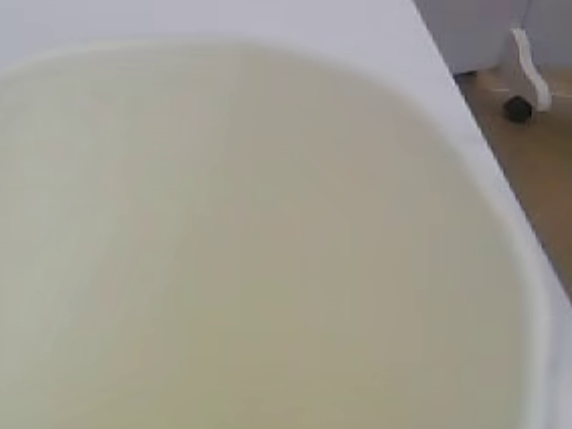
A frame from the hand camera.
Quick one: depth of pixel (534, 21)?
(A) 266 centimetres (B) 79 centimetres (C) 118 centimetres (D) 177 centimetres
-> D
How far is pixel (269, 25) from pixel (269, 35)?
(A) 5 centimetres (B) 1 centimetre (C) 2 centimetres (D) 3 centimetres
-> B
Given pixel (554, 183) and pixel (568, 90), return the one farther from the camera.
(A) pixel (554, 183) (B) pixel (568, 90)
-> B
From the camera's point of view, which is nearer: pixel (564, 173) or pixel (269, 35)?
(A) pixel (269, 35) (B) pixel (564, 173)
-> A
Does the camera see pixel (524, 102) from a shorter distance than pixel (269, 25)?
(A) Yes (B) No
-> B
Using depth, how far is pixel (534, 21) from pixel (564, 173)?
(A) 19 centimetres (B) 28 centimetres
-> B
